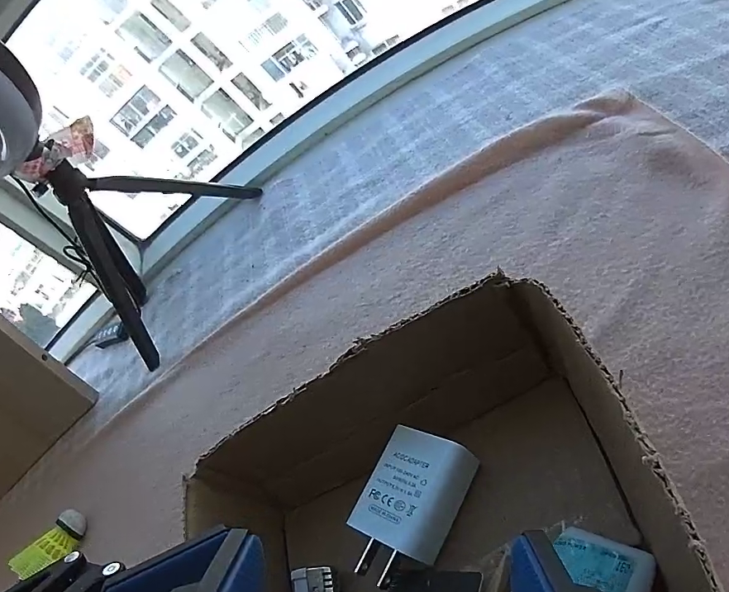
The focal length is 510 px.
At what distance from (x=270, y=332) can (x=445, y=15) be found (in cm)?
36.2

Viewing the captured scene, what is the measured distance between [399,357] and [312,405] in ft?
0.13

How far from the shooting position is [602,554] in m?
0.13

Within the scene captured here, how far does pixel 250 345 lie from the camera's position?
13.67 inches

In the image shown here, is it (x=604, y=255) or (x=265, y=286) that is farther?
(x=265, y=286)

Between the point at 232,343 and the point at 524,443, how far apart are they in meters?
0.24

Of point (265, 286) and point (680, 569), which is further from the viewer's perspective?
point (265, 286)

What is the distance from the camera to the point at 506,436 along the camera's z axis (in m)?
0.20

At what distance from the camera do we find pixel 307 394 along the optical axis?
195 mm

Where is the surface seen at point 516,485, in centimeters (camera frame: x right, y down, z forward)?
(6.0, 7.2, 18.2)

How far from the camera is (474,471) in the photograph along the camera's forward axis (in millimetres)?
187

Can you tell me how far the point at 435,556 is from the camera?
0.17m

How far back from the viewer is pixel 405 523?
0.562 feet

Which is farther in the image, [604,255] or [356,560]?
[604,255]

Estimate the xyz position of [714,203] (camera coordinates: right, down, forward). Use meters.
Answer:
(0.166, -0.055, 0.204)

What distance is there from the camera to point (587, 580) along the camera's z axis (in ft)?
0.42

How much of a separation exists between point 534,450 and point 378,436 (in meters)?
0.07
